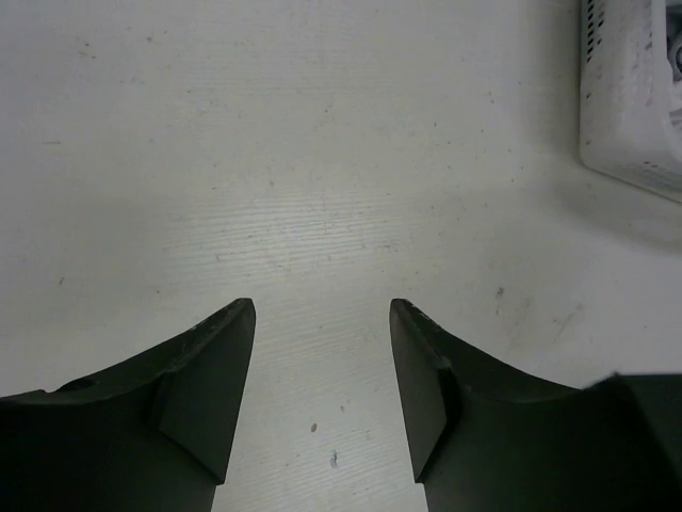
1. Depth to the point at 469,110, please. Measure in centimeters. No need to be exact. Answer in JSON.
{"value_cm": 38}
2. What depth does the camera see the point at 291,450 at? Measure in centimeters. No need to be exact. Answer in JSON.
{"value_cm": 28}
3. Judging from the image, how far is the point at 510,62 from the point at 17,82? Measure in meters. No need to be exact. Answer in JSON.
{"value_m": 0.41}
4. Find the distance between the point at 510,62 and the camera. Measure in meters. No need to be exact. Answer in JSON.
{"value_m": 0.41}
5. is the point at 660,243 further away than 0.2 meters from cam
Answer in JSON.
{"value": true}
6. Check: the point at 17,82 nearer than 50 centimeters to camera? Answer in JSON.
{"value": true}
